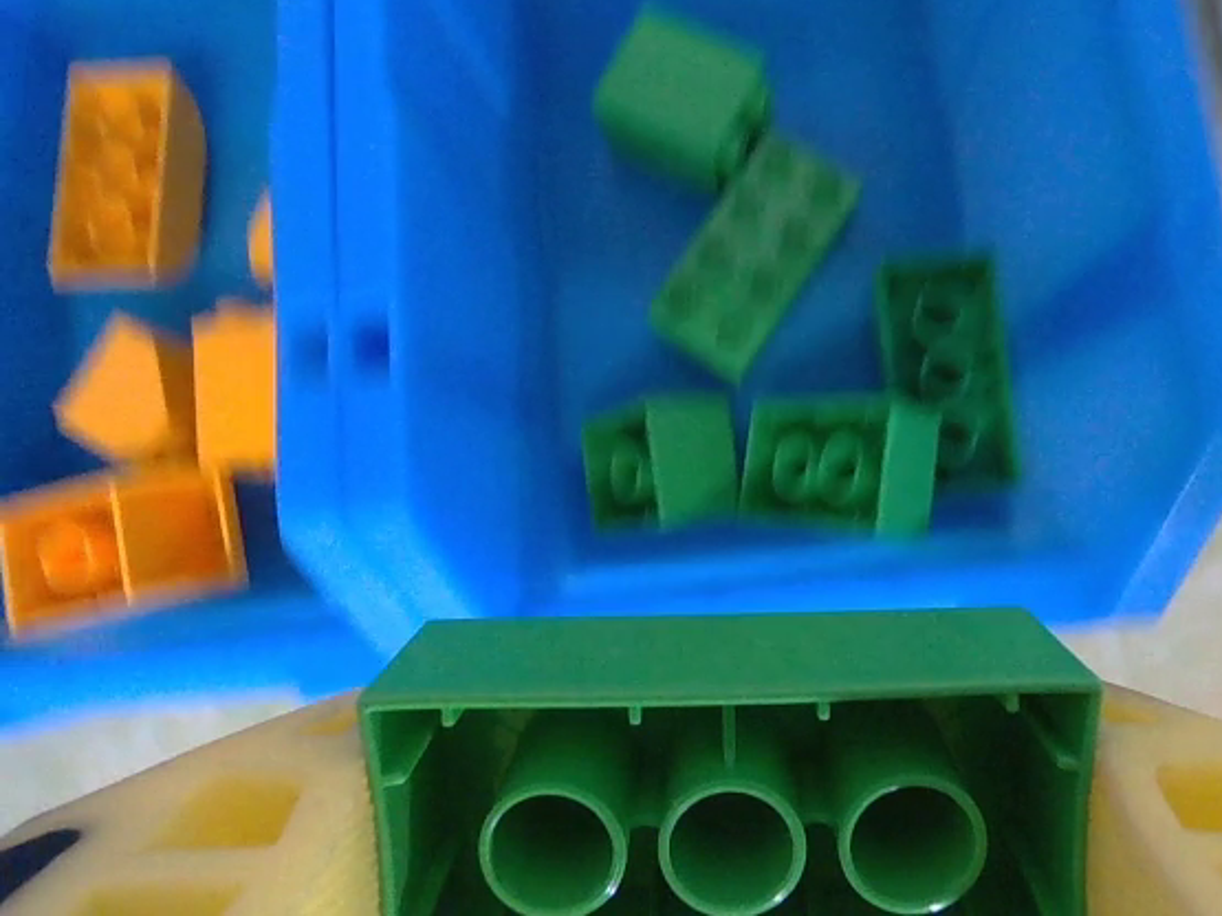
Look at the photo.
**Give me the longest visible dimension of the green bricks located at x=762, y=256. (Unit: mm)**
Roughly 67 mm

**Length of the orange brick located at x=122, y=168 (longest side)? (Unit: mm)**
Roughly 67 mm

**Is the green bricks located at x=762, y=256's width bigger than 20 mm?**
Yep

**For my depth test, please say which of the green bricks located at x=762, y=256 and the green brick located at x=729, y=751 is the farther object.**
The green bricks

